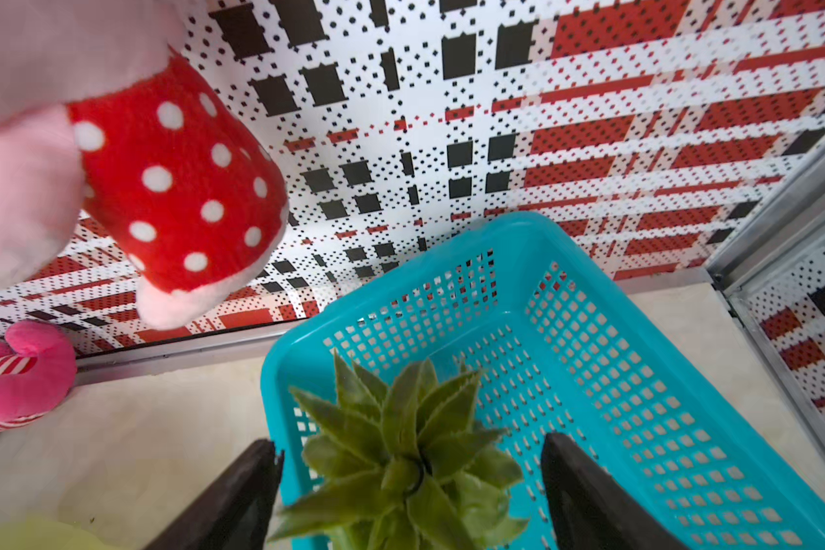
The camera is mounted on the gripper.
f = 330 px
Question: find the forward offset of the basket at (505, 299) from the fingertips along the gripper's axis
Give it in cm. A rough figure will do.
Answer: 24 cm

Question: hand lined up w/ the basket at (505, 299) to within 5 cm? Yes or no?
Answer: no

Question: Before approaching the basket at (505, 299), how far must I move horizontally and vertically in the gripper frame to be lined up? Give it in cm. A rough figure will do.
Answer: 10 cm right; 8 cm down

